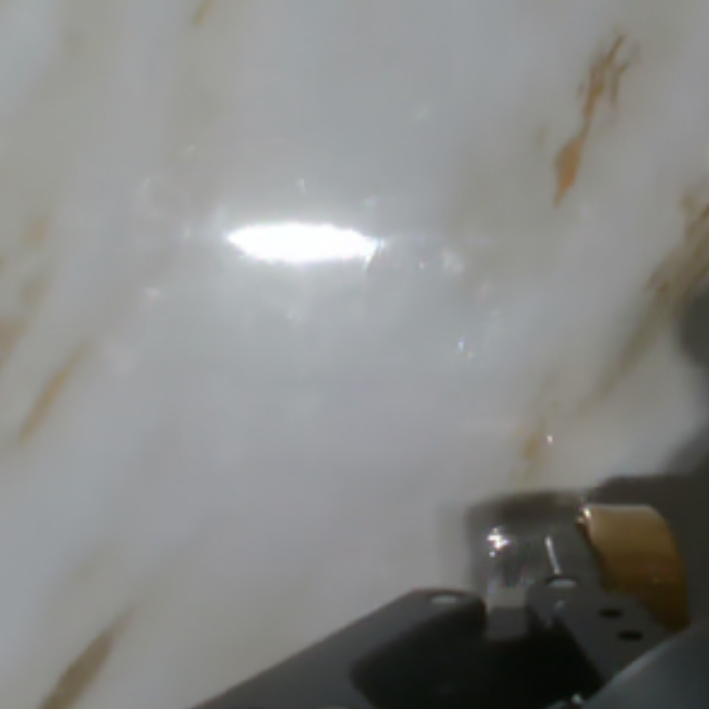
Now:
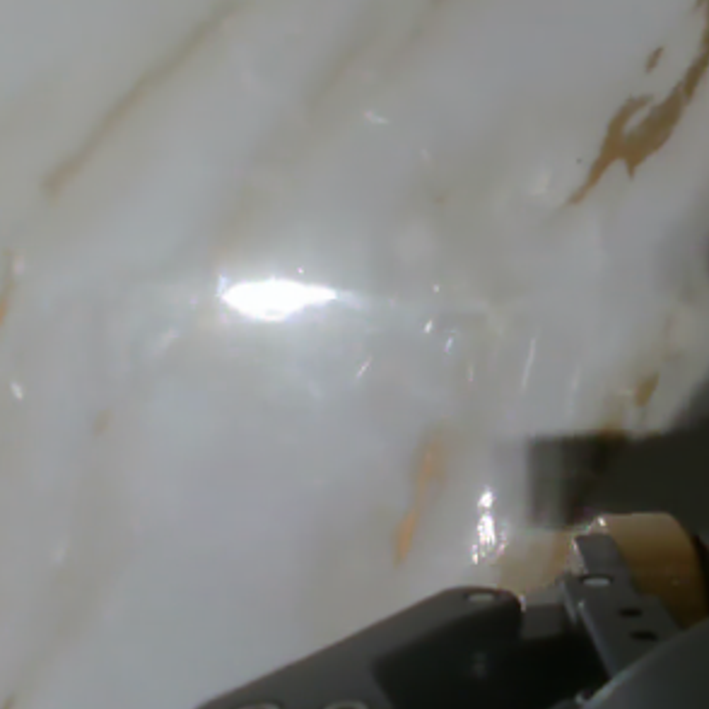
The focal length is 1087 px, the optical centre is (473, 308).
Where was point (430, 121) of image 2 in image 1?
out of view
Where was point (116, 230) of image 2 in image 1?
out of view
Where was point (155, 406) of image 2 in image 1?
out of view
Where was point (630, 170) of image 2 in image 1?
out of view
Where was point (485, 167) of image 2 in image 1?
out of view
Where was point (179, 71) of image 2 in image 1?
out of view
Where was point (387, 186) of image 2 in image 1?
out of view
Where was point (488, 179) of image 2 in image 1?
out of view
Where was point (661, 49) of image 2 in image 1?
out of view
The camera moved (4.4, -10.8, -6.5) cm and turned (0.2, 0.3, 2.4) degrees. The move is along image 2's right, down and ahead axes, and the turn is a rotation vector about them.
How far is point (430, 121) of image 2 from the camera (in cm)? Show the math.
Same point in image 1: out of view, so can't triangulate
Depth: about 34.3 cm
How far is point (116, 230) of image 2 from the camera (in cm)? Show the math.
Same point in image 1: out of view, so can't triangulate
Depth: about 34.3 cm
